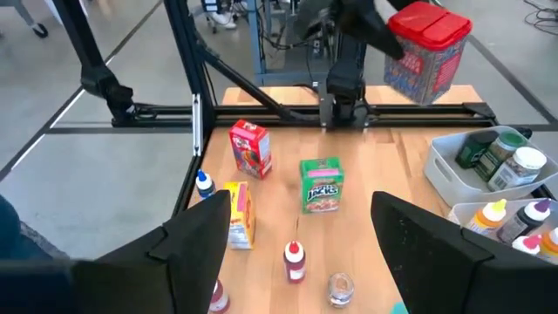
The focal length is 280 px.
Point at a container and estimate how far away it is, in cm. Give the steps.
Pixel: (518, 171)
Edges: (506, 160), (528, 183)
Span in pixels = √((528 − 506)² + (183 − 160)²) = 32 px
Real span ≈ 5.7 cm
Distance = focal length × real span / span in pixels = 280 × 5.7 / 32 = 49.9 cm
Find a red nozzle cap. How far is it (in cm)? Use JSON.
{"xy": [532, 241], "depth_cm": 40.2}
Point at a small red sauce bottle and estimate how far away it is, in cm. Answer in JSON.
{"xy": [295, 255], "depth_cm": 42.0}
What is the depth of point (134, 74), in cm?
261.9
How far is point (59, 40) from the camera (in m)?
3.31
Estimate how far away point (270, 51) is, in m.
2.24
